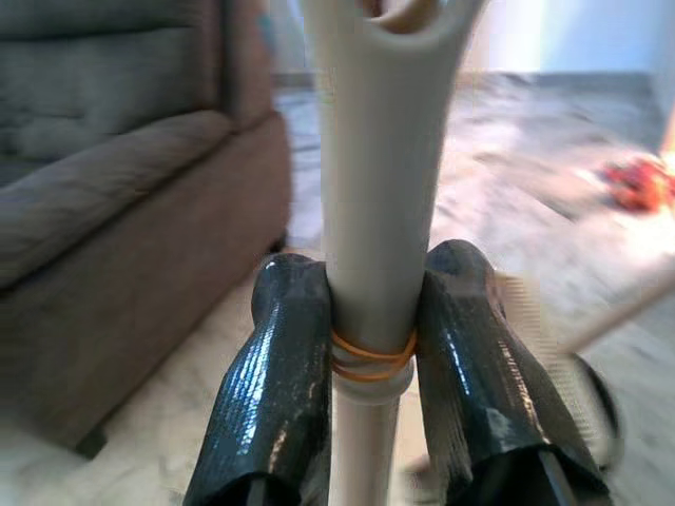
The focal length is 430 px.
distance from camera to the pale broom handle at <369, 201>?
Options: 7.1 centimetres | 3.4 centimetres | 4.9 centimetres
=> 7.1 centimetres
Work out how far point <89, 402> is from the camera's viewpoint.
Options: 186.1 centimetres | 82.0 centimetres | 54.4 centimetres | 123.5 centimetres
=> 82.0 centimetres
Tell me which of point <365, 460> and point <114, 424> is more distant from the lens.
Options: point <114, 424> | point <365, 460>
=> point <114, 424>
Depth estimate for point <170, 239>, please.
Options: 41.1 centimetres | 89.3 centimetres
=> 89.3 centimetres
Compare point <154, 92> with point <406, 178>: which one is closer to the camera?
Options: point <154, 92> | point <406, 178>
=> point <406, 178>
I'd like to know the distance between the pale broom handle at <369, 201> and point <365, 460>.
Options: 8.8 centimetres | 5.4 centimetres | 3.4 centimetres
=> 8.8 centimetres
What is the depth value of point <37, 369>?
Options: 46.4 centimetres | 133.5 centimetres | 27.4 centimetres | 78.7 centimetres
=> 78.7 centimetres
